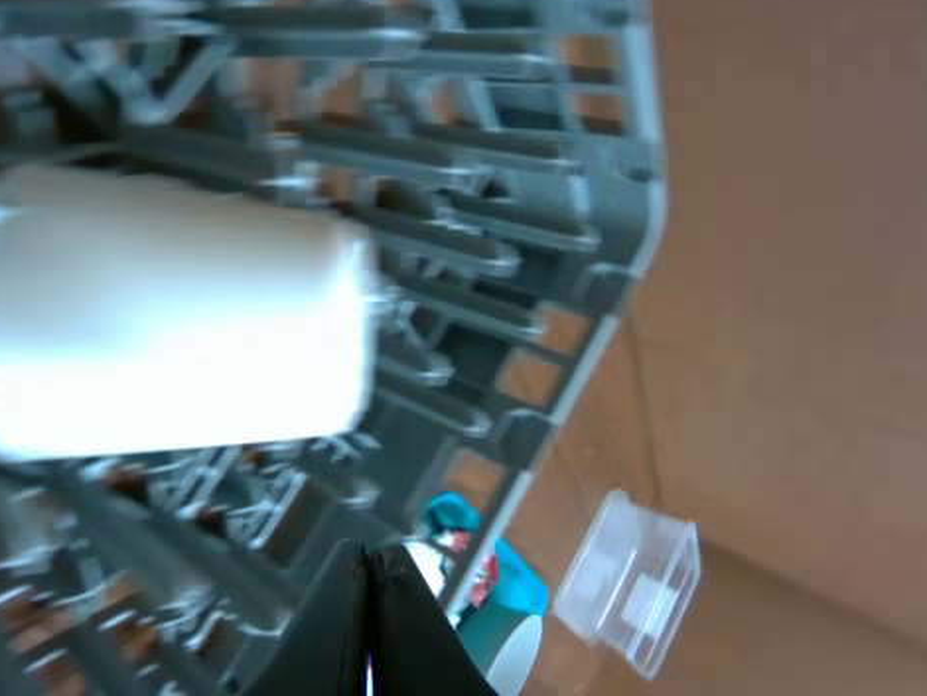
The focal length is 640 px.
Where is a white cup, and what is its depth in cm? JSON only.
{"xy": [160, 302], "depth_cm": 13.0}
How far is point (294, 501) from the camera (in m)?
0.330
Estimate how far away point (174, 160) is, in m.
0.191
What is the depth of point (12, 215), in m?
0.128
